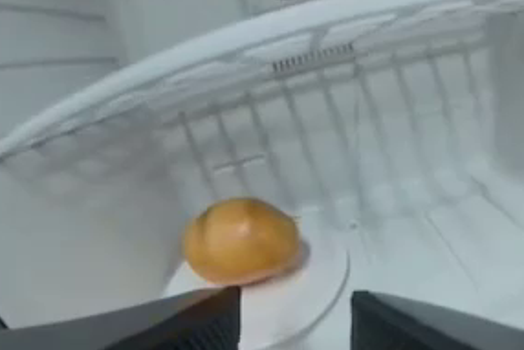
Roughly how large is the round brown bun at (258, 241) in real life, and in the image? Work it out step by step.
True size ≈ 8.5 cm
Edges: (184, 241), (299, 241)
Apparent size = 299 - 184 = 115 px
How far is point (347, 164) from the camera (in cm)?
28.1
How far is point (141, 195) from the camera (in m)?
0.229
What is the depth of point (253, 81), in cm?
25.7
